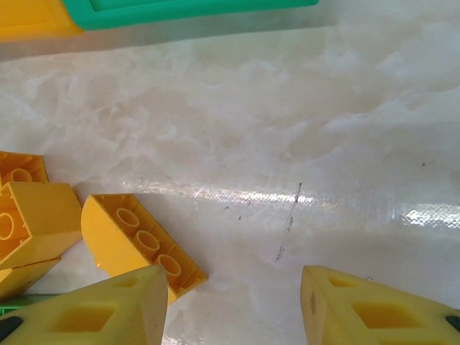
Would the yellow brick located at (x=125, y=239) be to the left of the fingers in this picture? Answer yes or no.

yes

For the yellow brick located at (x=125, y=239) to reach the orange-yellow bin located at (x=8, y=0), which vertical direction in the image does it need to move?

up

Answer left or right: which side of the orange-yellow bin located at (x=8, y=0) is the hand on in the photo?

right

